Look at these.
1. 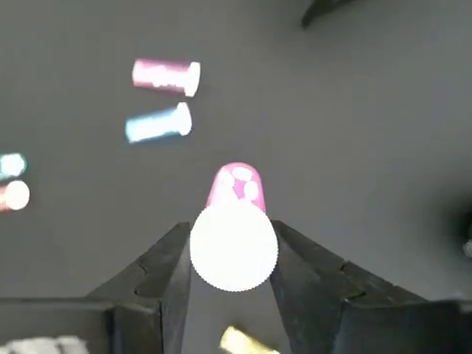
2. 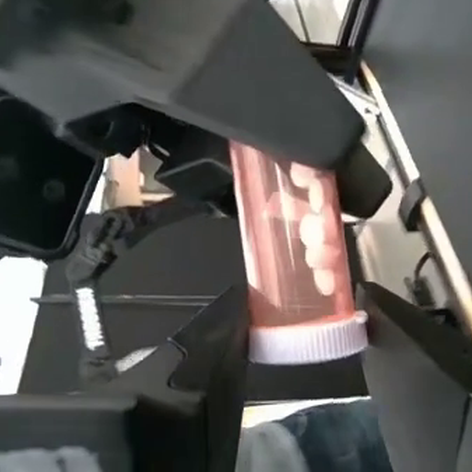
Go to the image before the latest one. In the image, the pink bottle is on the left.
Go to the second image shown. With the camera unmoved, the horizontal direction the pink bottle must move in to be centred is left.
